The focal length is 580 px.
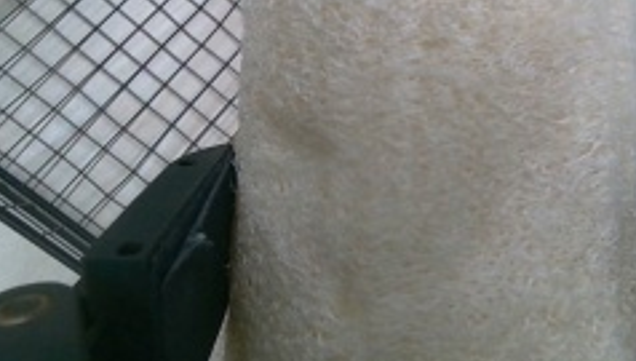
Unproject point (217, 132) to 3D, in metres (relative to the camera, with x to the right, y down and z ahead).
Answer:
(-0.045, -0.022, 0.269)

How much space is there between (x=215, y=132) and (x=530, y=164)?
211 mm

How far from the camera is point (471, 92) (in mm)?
70

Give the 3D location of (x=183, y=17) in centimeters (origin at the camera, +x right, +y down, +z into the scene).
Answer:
(-6.1, -7.5, 26.7)

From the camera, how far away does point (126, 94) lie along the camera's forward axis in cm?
25.7

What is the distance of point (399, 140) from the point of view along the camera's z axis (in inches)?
2.82

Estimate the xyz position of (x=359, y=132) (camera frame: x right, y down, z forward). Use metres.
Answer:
(0.005, -0.006, 0.073)

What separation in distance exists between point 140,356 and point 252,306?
1.8 cm

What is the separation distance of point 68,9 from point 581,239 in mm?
241

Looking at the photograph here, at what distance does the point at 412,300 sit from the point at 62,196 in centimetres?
21.0

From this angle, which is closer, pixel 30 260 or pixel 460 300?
pixel 460 300

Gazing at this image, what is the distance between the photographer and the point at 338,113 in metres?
0.074

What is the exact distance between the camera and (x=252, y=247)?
3.28 inches

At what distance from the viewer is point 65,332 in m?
0.063

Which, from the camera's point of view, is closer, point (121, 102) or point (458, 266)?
point (458, 266)

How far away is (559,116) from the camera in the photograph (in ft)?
0.233

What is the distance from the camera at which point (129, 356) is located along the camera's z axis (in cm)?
7.0

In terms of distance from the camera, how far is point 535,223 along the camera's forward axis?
0.072 meters

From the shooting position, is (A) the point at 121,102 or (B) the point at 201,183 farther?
(A) the point at 121,102
